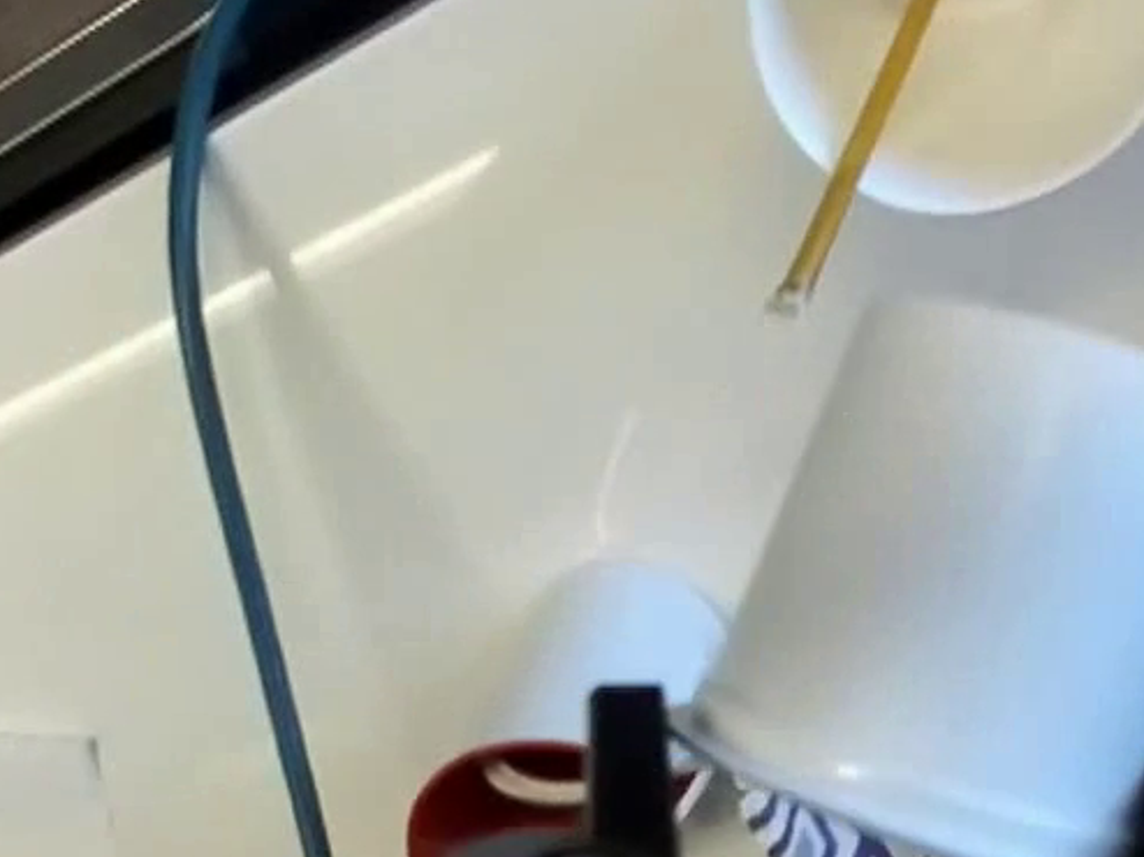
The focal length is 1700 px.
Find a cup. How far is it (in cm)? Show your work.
Position in the image: (934, 696)
Opposite edges: (885, 838), (1063, 326)
Size in the image = sqrt((1063 - 885)**2 + (838 - 326)**2) = 542 px
Real size ~ 5.1 cm
Distance = focal length * real size / size in the image = 1700 * 5.1 / 542 = 16.0 cm
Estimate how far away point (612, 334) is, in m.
0.51
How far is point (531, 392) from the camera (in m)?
0.52
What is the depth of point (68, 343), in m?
0.54
